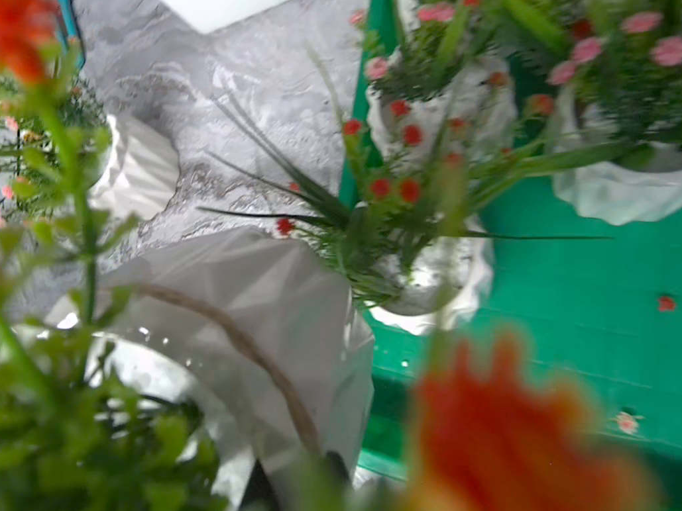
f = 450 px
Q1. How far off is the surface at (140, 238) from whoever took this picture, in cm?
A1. About 44.4 centimeters from the camera.

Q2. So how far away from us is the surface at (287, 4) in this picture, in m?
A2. Roughly 0.426 meters.

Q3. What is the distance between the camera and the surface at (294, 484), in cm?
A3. I'd say 9.1 centimeters.

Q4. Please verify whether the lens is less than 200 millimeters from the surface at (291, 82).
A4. no

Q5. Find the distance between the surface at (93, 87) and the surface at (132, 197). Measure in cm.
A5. That's roughly 20.0 centimeters.

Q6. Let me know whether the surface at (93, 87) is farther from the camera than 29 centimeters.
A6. yes

